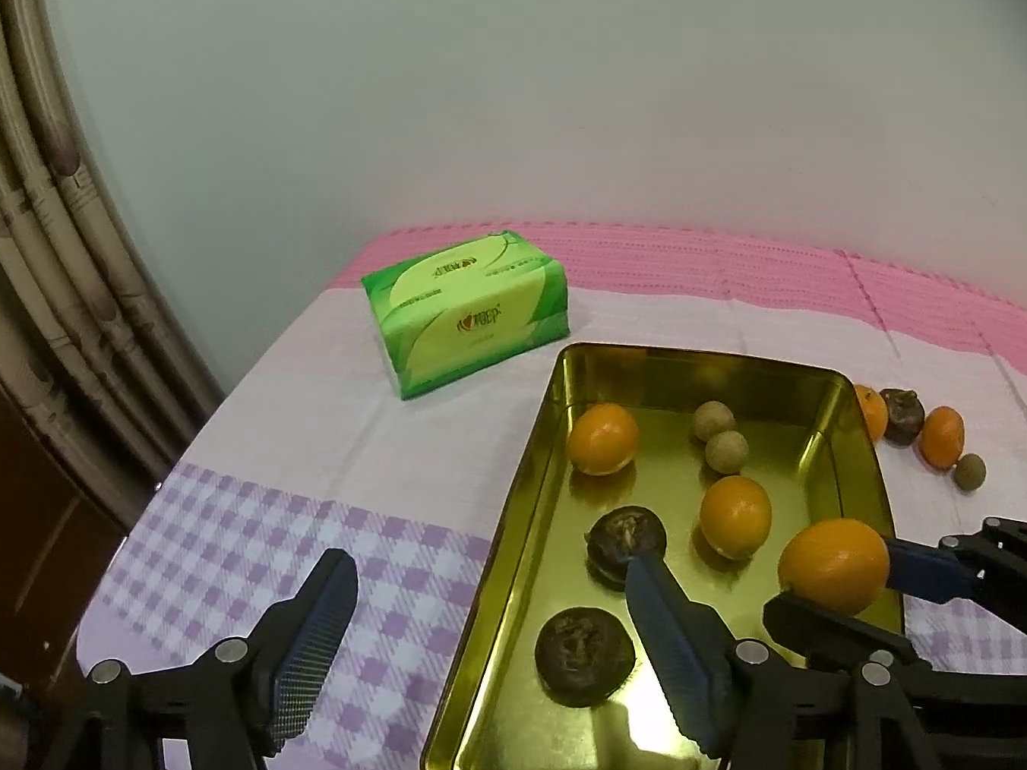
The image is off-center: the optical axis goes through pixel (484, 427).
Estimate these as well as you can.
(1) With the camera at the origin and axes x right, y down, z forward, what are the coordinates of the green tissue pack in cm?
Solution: (-1.6, -8.1, 29.5)
